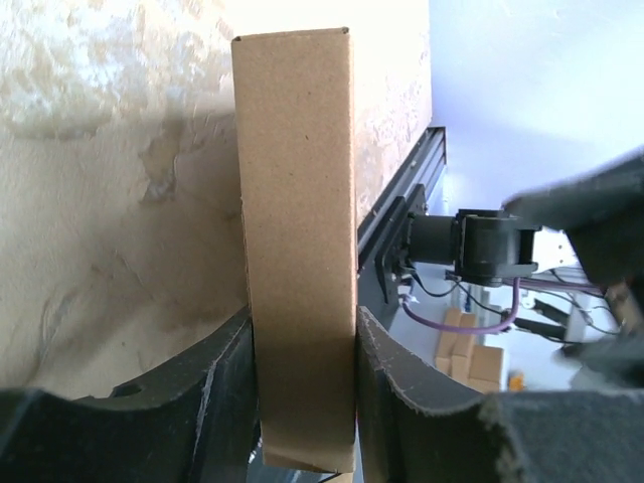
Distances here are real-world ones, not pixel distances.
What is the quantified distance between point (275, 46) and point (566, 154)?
690 millimetres

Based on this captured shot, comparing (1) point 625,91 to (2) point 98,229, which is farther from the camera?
(1) point 625,91

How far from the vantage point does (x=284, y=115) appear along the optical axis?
98mm

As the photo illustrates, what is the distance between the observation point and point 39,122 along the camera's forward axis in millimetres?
129

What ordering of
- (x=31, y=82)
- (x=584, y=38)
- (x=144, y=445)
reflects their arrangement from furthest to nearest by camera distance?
(x=584, y=38)
(x=31, y=82)
(x=144, y=445)

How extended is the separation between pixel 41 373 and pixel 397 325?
1.482ft

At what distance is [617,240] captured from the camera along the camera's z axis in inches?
8.87

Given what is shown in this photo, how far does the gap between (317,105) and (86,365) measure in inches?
5.25

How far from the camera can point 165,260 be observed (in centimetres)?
18.1

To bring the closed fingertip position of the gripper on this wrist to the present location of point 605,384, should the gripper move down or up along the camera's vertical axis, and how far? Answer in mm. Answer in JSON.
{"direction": "down", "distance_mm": 45}

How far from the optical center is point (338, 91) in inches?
3.80

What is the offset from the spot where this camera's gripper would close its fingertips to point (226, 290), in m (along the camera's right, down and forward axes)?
(-0.049, 0.001, 0.074)

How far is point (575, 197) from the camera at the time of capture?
19.6 cm

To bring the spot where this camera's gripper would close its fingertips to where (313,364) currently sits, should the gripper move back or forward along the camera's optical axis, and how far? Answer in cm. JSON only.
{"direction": "back", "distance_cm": 3.1}

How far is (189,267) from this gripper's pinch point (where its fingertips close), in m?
0.078

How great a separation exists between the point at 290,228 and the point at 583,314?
0.854 metres

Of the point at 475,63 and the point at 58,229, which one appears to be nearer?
the point at 58,229

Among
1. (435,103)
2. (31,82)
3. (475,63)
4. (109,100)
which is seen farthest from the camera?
(435,103)

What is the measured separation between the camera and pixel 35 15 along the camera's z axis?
125 millimetres

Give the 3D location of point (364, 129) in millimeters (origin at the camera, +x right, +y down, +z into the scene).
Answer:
(36, -114, 387)

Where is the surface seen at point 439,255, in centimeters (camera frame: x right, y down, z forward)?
(13.7, 1.3, 48.5)

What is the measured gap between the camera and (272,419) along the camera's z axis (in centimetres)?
12.3

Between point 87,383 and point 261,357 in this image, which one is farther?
point 87,383

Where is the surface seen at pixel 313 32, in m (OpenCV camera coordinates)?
(-0.004, -0.051, 0.093)

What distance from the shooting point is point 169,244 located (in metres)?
0.182

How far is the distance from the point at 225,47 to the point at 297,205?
0.469 feet

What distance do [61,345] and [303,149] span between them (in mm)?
117
